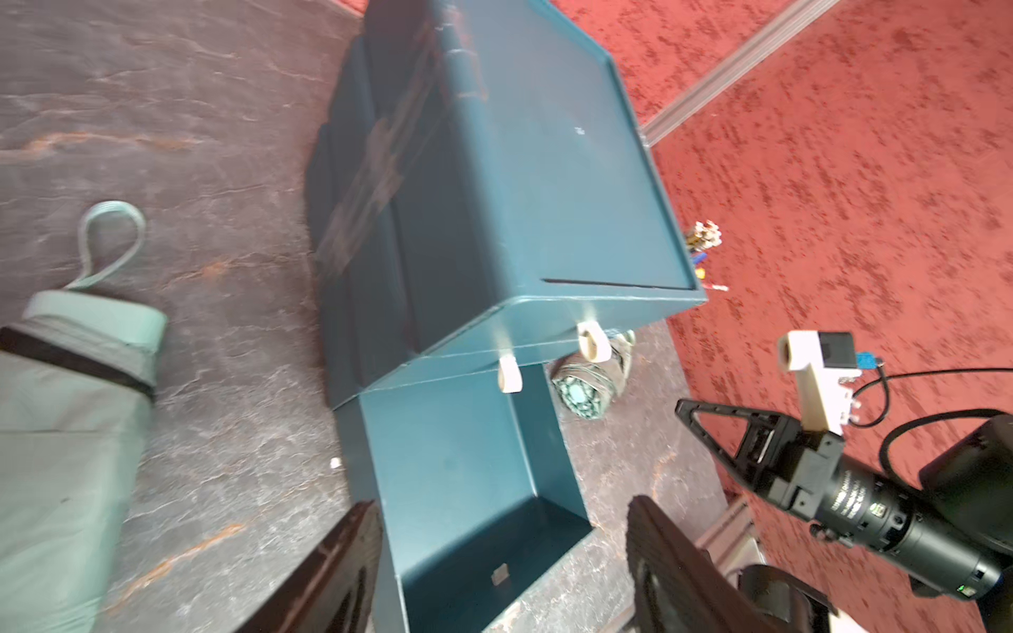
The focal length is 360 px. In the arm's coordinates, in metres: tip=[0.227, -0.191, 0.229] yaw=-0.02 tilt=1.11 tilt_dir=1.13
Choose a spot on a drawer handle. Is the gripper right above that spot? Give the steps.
Drawer handle: at (596, 348)
Where the gripper would land: (302, 516)
Gap right in the image ≈ 0.092 m
Gap up in the image ≈ 0.079 m
Image right, in the arm's axes = (cos(yaw), sin(yaw)) = (cos(-0.02), sin(-0.02)) = (1.000, -0.020)
Image up, in the arm's axes = (-sin(yaw), cos(yaw)) = (0.020, 1.000)
Move = gap right × image right + gap up × image up = 0.092 × (1.000, -0.020) + 0.079 × (0.020, 1.000) = (0.094, 0.077) m
Target = tip + move = (0.227, -0.191) + (0.094, 0.077) = (0.321, -0.114) m
Distance to move = √(0.094² + 0.077²) = 0.122 m
Lined up (within 0.02 m)? 0.122 ≥ 0.02, so no
